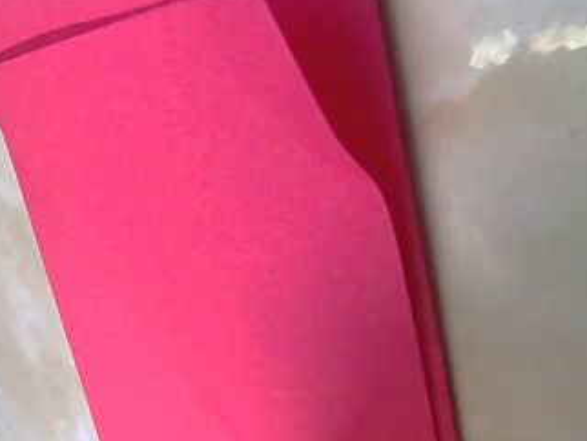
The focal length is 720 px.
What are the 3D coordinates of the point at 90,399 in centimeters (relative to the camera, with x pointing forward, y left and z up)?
(13.1, 3.8, -3.3)

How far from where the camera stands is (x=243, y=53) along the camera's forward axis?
0.070 m

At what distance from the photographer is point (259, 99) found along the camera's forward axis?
70mm

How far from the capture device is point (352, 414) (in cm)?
7.3

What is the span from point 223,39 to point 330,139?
0.052ft

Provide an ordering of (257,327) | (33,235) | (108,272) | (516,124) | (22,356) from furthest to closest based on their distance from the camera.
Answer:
1. (22,356)
2. (33,235)
3. (108,272)
4. (257,327)
5. (516,124)

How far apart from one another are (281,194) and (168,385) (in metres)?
0.046

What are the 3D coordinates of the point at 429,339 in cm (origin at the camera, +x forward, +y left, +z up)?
(6.2, -1.2, -1.1)

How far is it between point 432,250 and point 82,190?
0.206ft

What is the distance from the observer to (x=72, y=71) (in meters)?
0.097

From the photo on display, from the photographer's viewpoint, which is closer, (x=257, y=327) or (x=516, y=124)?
(x=516, y=124)

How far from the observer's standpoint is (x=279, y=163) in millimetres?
70

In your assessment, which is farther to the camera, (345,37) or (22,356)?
(22,356)

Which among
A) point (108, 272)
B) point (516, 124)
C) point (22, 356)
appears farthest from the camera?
point (22, 356)

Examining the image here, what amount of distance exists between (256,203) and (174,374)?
1.50 inches

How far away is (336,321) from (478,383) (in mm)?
16

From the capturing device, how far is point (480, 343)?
0.194 feet

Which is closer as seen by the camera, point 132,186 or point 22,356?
point 132,186

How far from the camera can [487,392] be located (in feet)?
0.197

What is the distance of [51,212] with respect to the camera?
0.119 m

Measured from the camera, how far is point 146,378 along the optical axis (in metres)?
0.109

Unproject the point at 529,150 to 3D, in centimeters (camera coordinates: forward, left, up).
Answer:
(5.1, -1.7, 0.5)
